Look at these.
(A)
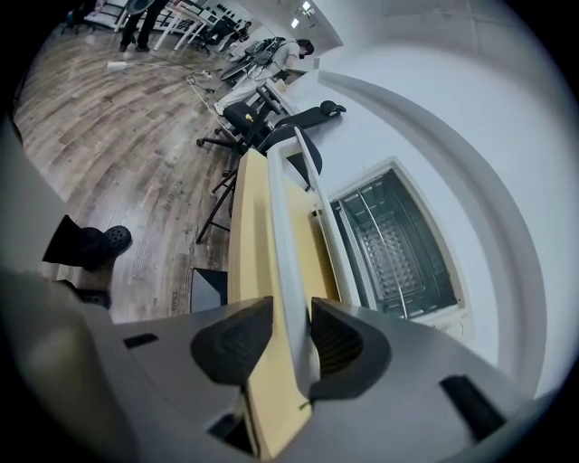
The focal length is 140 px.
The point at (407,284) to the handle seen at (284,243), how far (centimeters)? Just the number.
49.2
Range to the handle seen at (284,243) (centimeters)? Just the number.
11.7
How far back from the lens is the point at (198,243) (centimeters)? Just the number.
74.9
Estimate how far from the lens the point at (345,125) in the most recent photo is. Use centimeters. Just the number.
94.9
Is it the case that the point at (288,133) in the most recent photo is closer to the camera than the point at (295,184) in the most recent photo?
no
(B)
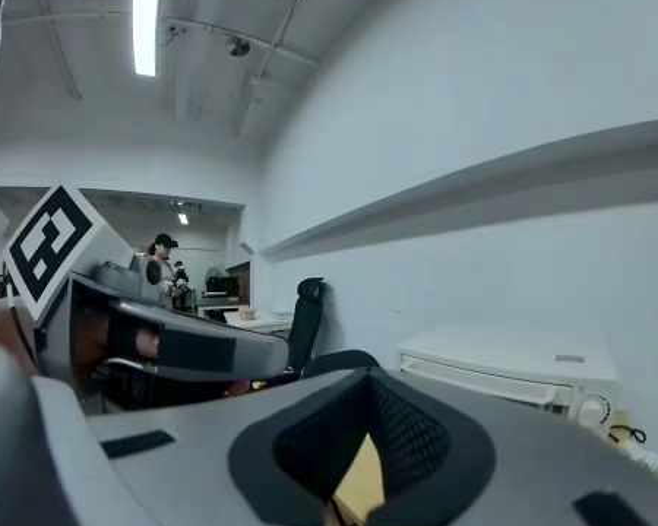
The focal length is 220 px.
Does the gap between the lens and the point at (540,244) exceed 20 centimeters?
yes
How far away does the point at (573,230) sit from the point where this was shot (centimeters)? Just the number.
39.2
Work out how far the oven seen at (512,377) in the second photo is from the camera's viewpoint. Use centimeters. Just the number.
25.4
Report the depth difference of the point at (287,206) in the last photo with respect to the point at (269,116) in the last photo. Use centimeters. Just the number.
-58.6
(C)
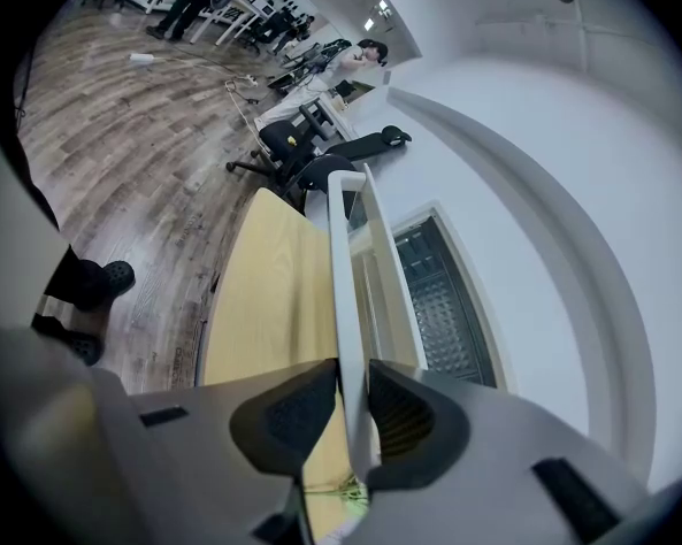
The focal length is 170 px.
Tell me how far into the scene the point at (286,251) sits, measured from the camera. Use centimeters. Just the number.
31.3
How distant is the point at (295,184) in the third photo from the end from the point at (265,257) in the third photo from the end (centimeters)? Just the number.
29.4
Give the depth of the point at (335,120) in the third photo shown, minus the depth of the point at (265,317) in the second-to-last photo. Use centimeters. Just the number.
-76.8
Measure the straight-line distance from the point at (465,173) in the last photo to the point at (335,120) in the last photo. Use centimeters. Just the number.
127.3
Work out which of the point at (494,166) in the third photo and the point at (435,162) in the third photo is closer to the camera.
point at (494,166) in the third photo
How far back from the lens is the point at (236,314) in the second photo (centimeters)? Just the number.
219.4
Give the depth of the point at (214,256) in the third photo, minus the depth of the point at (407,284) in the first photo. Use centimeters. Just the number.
49.2
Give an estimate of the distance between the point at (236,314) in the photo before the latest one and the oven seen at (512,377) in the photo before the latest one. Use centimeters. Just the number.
232.1
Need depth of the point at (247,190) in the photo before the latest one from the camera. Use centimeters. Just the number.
300.8
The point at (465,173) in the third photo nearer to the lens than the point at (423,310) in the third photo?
no
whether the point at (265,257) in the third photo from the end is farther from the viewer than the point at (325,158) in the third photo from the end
no
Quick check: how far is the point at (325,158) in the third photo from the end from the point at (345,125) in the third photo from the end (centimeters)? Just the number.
38.9
